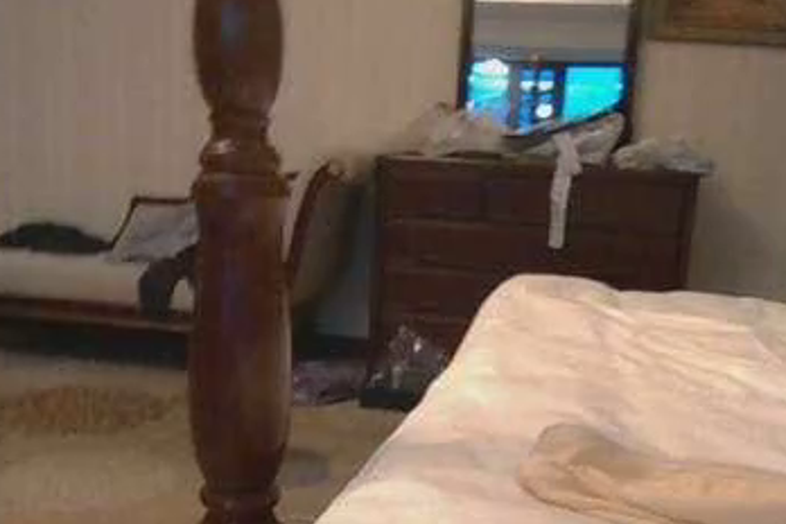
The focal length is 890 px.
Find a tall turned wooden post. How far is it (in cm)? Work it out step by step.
Location: (245, 324)
Opposite edges: (199, 212), (283, 212)
Apparent span = 283 - 199 = 84 px
Actual span ≈ 7.4 cm
Depth = focal length * actual span / apparent span = 890 * 7.4 / 84 = 78.4 cm
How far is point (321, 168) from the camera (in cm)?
312.3
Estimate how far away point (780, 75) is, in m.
3.514
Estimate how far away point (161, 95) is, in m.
3.962
